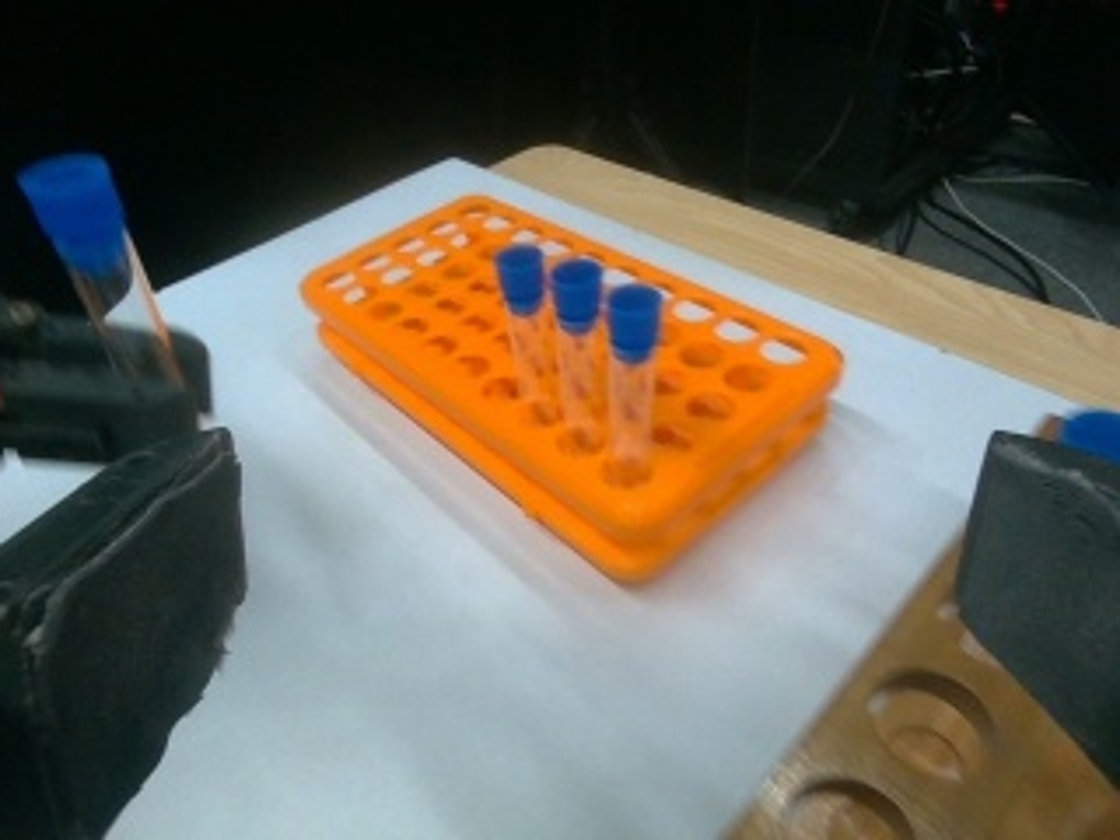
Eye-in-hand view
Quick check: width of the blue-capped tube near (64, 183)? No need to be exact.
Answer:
14 millimeters
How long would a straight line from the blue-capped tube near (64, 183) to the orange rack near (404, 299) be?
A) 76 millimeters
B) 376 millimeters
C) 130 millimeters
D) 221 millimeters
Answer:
D) 221 millimeters
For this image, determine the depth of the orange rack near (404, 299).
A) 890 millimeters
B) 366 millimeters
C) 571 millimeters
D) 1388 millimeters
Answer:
B) 366 millimeters
